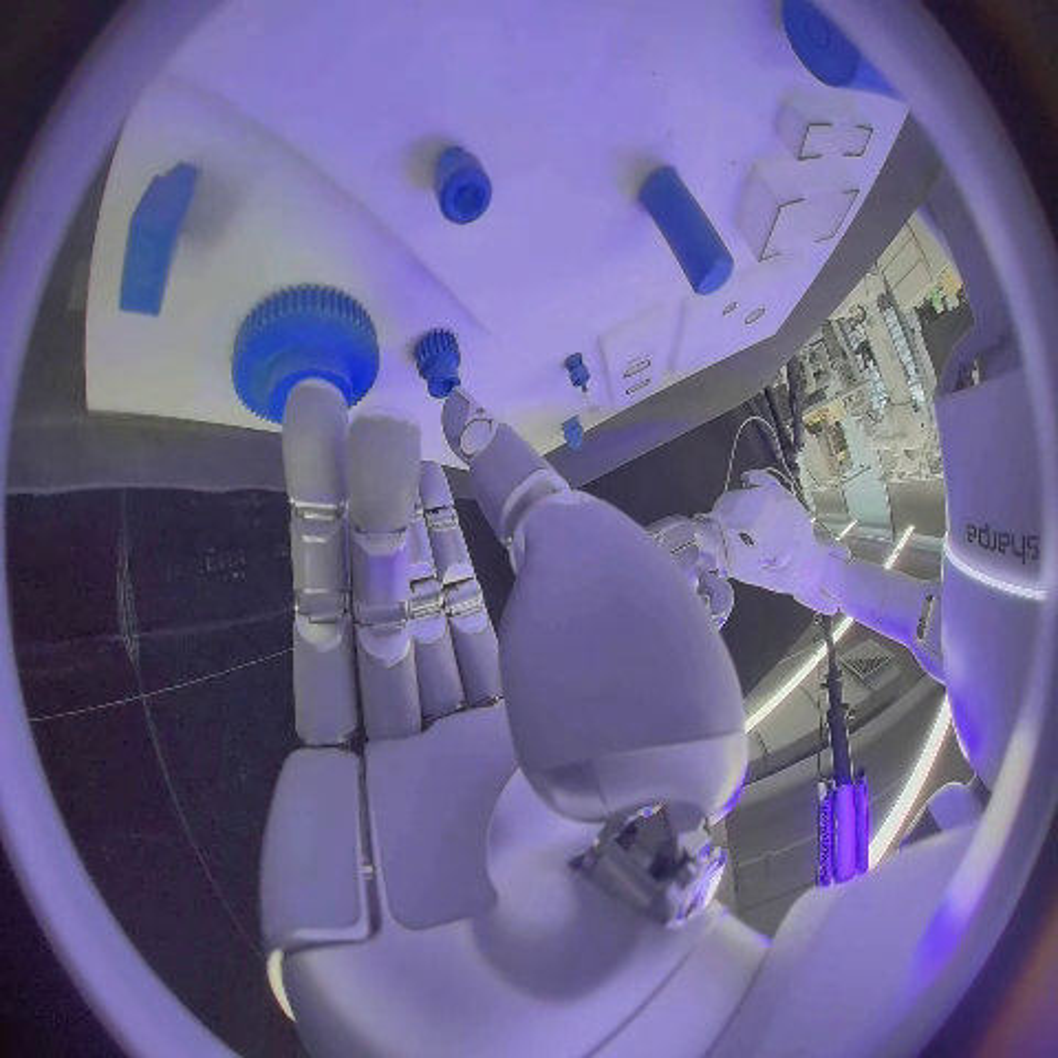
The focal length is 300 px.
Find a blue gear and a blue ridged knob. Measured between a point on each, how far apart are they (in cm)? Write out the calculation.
Blue gear: pixel (296, 336), depth ≈ 7.8 cm
Blue ridged knob: pixel (439, 358), depth ≈ 12.5 cm
Offset in the image plane ≈ 4.2 cm
Depth offset = 12.5 − 7.8 = 4.7 cm
Straight-line distance = √(offset in the image plane² + depth offset²) = √(4.2² + 4.7²) = 6.3 cm
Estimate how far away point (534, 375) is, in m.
0.198
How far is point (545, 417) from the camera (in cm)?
27.4
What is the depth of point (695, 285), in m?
0.074
